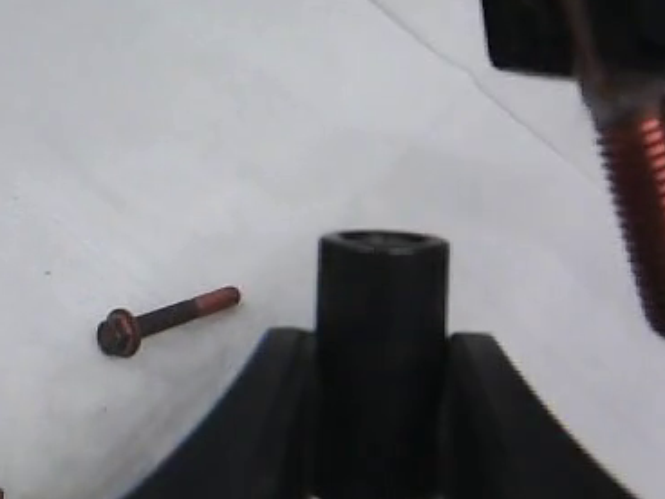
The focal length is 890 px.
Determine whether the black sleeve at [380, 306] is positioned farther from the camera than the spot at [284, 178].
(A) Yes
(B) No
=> B
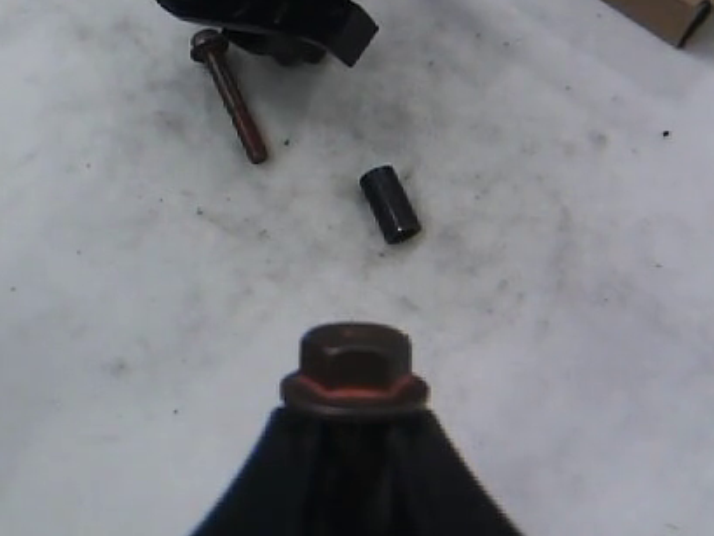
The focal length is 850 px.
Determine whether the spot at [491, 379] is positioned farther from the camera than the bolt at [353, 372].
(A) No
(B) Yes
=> B
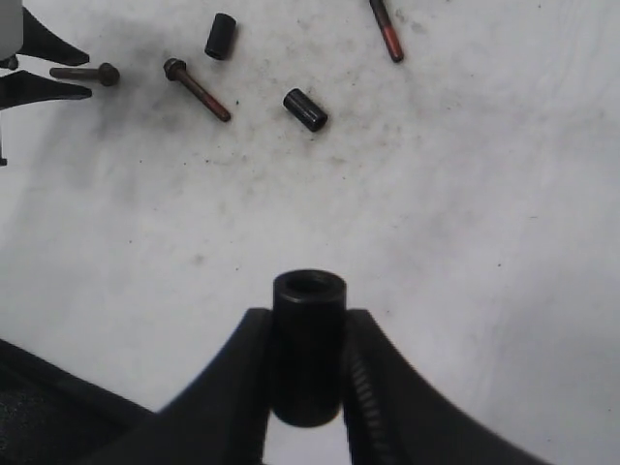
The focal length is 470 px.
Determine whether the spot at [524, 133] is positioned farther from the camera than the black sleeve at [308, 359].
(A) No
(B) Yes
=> B
